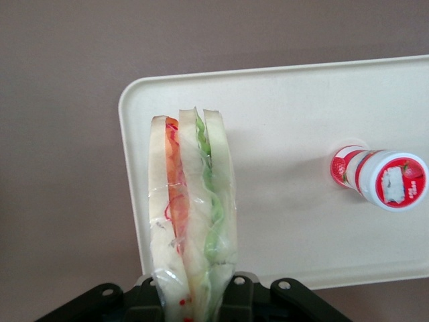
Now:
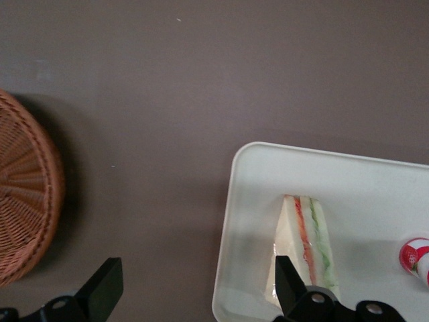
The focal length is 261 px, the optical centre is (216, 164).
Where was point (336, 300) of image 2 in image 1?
on the gripper
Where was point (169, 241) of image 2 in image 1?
[75, 226]
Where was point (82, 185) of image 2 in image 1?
out of view
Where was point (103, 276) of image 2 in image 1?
on the gripper
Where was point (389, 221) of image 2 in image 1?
[312, 136]
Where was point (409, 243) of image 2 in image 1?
[336, 155]
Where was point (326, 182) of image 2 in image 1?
[235, 109]
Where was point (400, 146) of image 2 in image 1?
[305, 48]
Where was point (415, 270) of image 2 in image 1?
[346, 180]
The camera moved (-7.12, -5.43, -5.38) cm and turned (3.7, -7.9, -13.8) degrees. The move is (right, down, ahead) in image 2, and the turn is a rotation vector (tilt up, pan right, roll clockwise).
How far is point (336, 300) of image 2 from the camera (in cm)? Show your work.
Match in image 1: it moves with the camera, so can't triangulate
Estimated depth ≈ 10.2 cm
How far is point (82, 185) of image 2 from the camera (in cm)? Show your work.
Match in image 1: out of view, so can't triangulate
Estimated depth ≈ 38.3 cm
